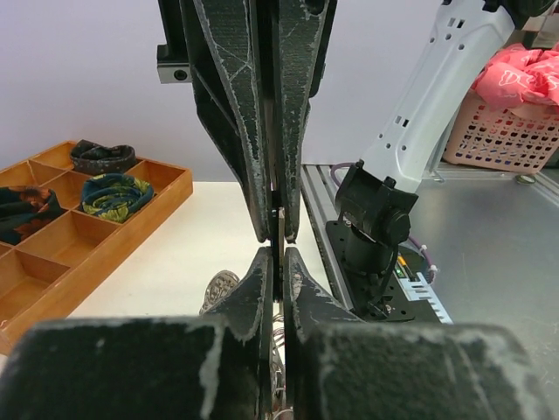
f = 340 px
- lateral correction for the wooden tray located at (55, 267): left
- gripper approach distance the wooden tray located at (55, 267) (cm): 11.8
